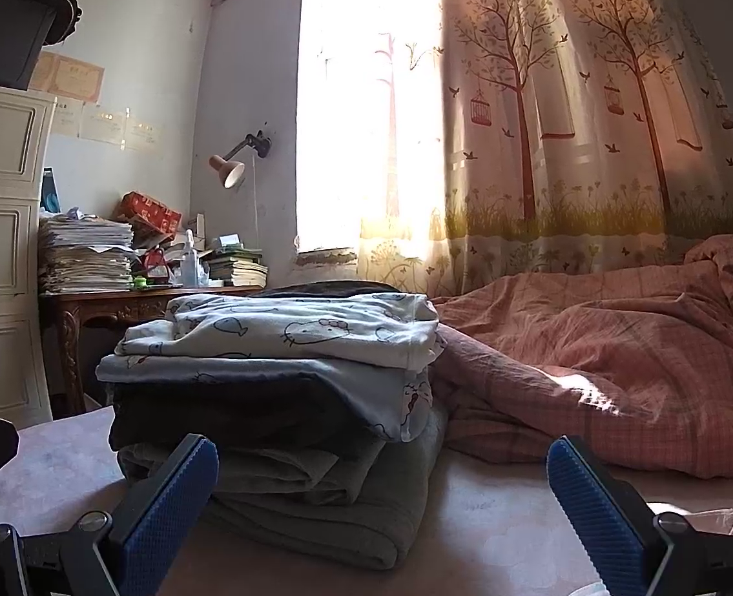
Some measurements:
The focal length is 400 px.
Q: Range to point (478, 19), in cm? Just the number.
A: 126.9
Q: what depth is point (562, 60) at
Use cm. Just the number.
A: 106.5
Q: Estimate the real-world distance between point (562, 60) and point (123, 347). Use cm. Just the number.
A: 145.2
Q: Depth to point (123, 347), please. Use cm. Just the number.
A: 31.7
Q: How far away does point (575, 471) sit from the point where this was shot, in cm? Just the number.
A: 8.8
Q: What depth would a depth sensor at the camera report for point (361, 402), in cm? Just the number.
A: 25.5
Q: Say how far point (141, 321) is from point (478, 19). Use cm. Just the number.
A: 165.8
